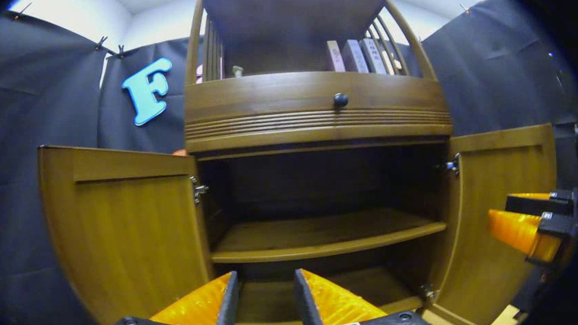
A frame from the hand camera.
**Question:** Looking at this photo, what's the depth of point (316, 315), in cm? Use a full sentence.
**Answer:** From the lens, point (316, 315) is about 7.3 centimeters away.

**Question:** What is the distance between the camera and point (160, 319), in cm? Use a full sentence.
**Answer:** Looking through the camera, point (160, 319) is about 5.8 centimeters away.

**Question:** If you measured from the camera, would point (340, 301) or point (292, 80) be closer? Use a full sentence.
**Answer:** Between point (292, 80) and point (340, 301), the nearer to the camera turns out to be point (340, 301).

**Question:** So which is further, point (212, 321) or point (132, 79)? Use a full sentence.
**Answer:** Given point (212, 321) and point (132, 79), the farther one from the lens is point (132, 79).

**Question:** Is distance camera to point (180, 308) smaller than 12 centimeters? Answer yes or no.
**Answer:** Yes

